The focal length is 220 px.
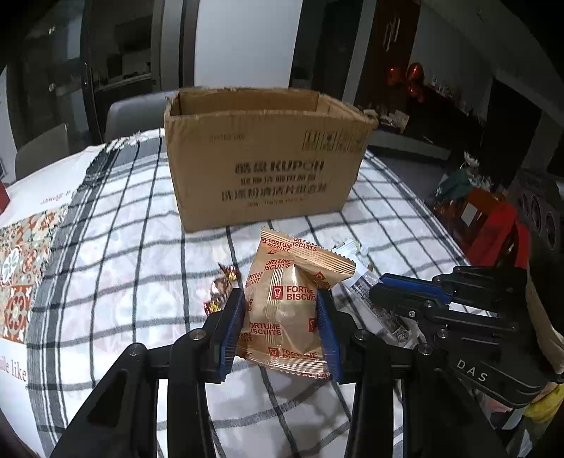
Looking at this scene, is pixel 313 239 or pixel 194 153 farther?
pixel 313 239

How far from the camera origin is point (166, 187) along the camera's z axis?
0.320 metres

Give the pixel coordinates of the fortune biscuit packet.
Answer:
[291,299]

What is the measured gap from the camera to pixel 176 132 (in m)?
0.158

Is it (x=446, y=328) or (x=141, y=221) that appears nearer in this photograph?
(x=446, y=328)

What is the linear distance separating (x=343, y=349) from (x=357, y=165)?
0.794 ft

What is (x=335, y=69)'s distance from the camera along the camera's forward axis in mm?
2153

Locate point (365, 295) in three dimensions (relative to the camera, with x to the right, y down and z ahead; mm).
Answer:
(64, 41, 147)

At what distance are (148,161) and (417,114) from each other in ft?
10.001

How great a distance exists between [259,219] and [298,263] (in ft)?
0.566

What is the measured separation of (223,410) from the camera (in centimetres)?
13.6

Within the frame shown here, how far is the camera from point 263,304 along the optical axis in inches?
4.13

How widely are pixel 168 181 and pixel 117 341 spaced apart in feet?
0.879

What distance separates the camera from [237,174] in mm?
214

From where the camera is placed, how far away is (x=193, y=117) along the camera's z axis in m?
0.154

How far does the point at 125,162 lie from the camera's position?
1.211 ft

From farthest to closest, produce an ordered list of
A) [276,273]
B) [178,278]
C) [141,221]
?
[141,221] > [178,278] > [276,273]

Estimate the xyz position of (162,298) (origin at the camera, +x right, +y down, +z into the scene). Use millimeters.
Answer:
(-122, 62, 198)
